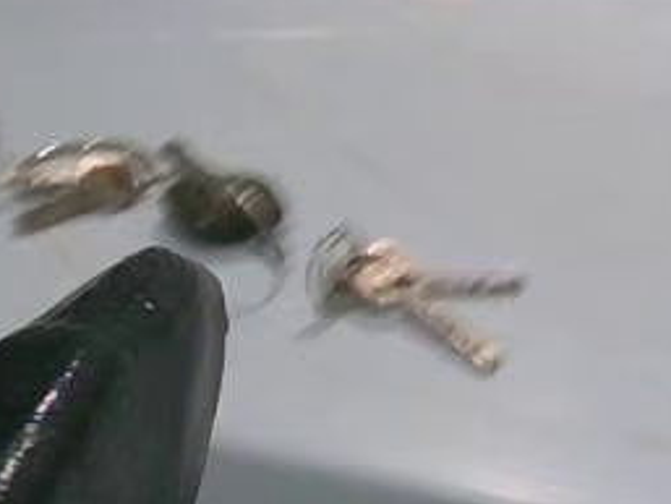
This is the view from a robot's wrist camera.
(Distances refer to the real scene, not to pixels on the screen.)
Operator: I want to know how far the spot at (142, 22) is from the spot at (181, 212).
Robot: 21.1cm
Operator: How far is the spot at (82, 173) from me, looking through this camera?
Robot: 33.8cm
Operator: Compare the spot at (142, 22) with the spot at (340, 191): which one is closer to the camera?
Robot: the spot at (340, 191)
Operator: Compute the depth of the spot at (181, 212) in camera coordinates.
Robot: 31.3cm
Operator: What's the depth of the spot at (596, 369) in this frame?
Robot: 26.4cm
